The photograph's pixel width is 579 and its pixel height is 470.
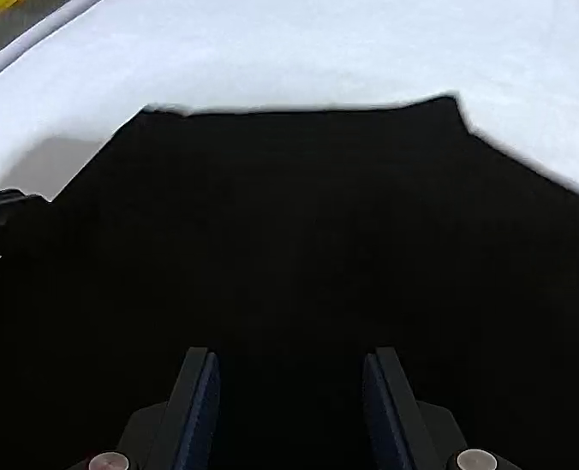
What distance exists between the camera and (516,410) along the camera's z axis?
4.82 inches

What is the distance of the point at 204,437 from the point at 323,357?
2.38 inches

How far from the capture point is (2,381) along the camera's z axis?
166mm

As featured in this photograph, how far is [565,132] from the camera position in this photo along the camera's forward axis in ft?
0.669

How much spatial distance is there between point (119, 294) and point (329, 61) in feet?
0.562

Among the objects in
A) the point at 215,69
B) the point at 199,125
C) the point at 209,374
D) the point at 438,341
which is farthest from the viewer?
the point at 215,69

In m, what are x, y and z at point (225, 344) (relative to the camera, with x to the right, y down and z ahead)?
(-0.019, 0.033, 0.158)

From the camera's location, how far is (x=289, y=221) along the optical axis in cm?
18.6

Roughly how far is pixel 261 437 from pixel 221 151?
0.420ft

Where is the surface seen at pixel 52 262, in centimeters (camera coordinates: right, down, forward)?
(-9.6, 1.1, 20.0)

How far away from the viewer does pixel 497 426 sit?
0.397 ft

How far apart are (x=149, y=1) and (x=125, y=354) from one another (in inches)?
13.85

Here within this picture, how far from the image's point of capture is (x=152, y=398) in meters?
0.150

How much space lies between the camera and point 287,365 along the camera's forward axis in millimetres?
148

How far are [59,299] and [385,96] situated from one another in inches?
6.75

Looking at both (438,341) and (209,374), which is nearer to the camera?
(209,374)

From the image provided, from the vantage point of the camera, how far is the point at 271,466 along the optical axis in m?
0.129

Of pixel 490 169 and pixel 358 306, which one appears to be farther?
pixel 490 169

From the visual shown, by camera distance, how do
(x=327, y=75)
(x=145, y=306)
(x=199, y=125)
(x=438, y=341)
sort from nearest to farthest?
(x=438, y=341)
(x=145, y=306)
(x=199, y=125)
(x=327, y=75)

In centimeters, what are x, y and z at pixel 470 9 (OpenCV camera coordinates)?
(11.3, -14.0, 29.4)

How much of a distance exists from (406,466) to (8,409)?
0.143 metres

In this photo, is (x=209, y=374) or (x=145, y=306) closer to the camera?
(x=209, y=374)

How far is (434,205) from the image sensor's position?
177mm
